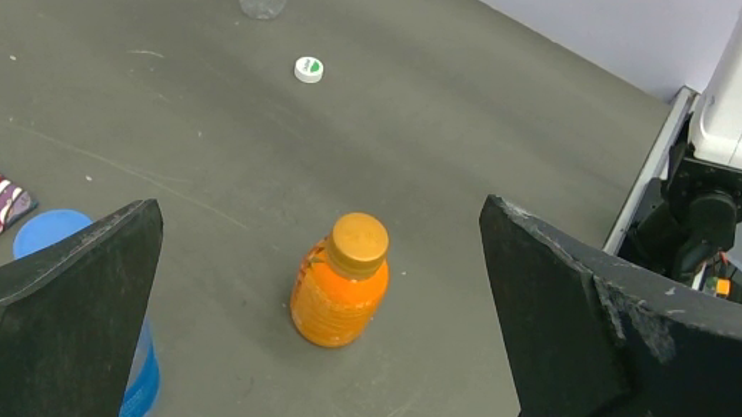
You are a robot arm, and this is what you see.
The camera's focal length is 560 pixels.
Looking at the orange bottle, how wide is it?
About 62 mm, judging by the image.

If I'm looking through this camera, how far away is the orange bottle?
Roughly 378 mm.

